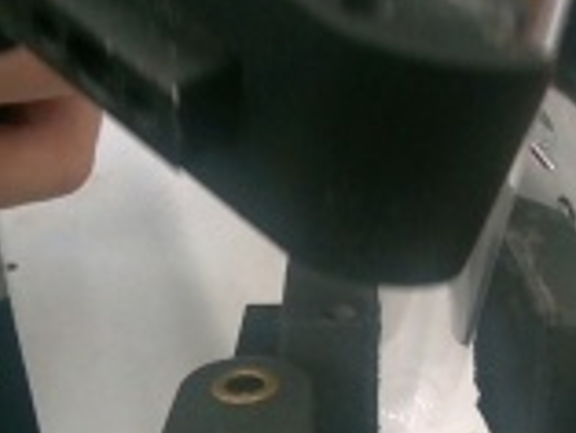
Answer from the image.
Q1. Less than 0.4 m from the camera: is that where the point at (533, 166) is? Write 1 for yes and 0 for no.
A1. 1

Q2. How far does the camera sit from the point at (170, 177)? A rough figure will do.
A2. ~29 cm

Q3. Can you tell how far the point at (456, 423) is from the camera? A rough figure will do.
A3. ~20 cm

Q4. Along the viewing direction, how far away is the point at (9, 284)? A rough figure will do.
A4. ~27 cm

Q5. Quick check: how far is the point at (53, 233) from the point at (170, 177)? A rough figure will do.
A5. ~4 cm

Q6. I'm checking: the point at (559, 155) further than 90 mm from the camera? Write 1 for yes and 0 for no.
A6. 1

